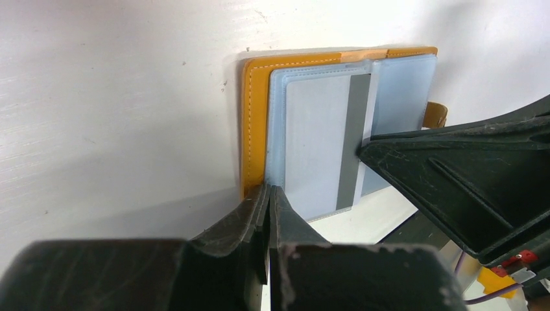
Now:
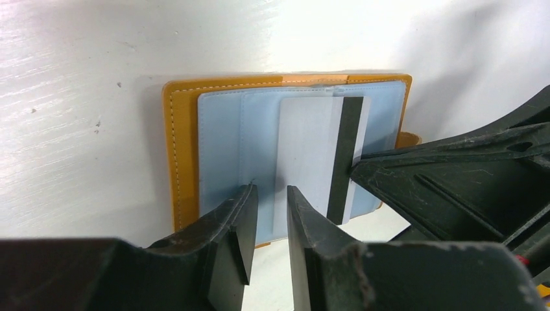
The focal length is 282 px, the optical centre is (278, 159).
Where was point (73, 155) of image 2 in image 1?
[202, 110]
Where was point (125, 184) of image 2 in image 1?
[232, 143]
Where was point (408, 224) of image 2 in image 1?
[415, 210]
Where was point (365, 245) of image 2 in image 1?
on the gripper
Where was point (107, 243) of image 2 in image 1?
on the gripper
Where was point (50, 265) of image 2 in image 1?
on the gripper
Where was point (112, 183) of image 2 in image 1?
[223, 140]
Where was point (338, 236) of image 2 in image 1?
on the gripper
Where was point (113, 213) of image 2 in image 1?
[218, 170]
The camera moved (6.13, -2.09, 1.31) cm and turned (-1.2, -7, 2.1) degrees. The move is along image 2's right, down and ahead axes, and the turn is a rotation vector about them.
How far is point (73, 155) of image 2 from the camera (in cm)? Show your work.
Match in image 1: (202, 110)
Lens distortion: small
Corrected for the turn = (202, 110) rotated by (1.2, 7, -2.1) degrees = (236, 107)
Shift in x = 236 - 73 = 163 px
Pixels from centre = 236 - 278 = -42 px
Depth = (focal length × move right - pixels from centre × move ahead) / shift = (282 × 6.13 - (-42) × 1.31) / 163 = (1728.66 - (-55.02)) / 163 = 1783.68 / 163 = 10.9 cm
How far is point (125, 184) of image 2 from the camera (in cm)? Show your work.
Match in image 1: (232, 143)
Lens distortion: small
Corrected for the turn = (232, 143) rotated by (1.2, 7, -2.1) degrees = (266, 138)
Shift in x = 266 - 125 = 141 px
Pixels from centre = 266 - 278 = -12 px
Depth = (focal length × move right - pixels from centre × move ahead) / shift = (282 × 6.13 - (-12) × 1.31) / 141 = (1728.66 - (-15.72)) / 141 = 1744.38 / 141 = 12.4 cm
